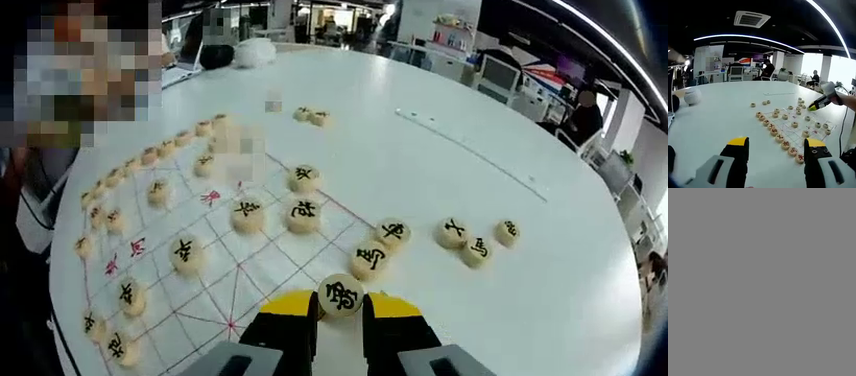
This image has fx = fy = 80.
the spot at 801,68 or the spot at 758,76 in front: the spot at 758,76
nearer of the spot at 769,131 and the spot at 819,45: the spot at 769,131
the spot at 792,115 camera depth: 0.356 meters
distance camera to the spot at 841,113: 0.364 meters
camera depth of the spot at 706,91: 0.608 meters
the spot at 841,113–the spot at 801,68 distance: 5.365 meters
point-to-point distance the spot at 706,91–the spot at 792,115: 0.693 meters
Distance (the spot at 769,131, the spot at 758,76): 2.548 meters
